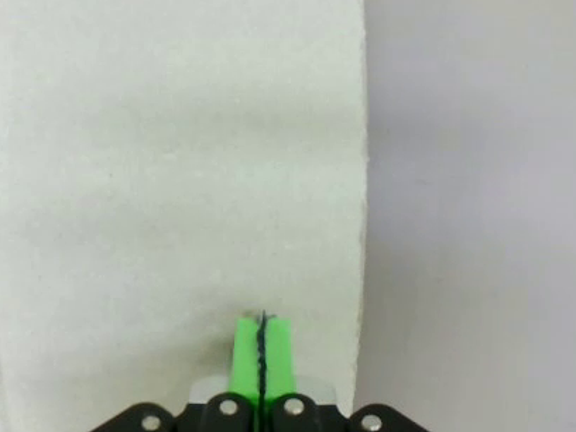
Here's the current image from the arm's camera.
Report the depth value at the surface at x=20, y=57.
around 0.122 m
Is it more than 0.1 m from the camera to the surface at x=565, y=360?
yes
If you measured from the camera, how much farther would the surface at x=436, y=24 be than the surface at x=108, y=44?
around 0.087 m
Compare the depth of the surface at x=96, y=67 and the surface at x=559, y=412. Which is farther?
the surface at x=559, y=412
